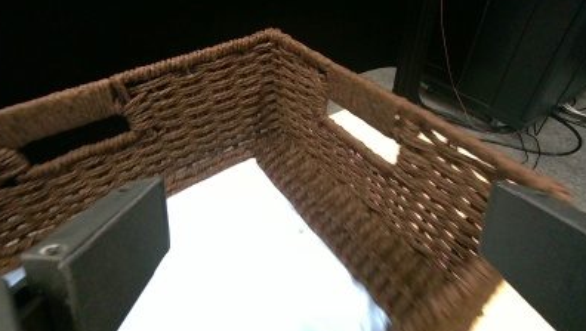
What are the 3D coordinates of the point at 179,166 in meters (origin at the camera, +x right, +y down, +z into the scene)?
(-0.115, 0.001, 0.327)

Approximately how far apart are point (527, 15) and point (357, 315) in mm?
1339

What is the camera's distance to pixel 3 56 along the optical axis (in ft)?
1.61

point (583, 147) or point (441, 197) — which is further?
point (583, 147)

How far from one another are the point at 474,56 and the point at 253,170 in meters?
1.35

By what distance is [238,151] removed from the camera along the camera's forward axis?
0.35 metres

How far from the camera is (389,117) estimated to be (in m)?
0.21

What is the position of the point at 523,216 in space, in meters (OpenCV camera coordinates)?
(0.049, 0.011, 0.068)

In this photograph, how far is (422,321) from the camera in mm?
214

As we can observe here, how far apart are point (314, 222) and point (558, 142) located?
1.55 metres

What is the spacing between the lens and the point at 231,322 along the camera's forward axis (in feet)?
0.63

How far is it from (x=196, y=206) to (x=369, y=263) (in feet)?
0.48

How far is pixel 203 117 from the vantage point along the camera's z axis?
1.011 feet

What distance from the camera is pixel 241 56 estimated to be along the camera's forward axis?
0.29 meters

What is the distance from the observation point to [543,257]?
65mm

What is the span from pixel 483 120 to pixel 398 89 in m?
0.40

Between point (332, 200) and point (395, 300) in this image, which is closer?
point (395, 300)

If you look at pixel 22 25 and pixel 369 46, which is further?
pixel 369 46

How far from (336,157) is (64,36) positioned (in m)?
0.53

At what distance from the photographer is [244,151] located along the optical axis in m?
0.35

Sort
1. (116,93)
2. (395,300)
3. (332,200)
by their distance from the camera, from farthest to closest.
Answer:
(332,200) > (116,93) > (395,300)

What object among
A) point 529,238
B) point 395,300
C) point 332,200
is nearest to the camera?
point 529,238

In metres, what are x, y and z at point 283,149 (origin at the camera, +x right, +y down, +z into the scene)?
(-0.011, -0.017, 0.350)
